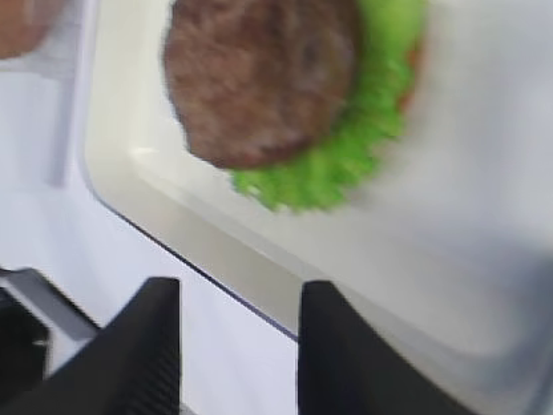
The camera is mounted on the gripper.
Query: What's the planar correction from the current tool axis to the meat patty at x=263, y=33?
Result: 0.6 centimetres right, 3.4 centimetres up.
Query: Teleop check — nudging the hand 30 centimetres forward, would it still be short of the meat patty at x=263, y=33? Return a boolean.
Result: False
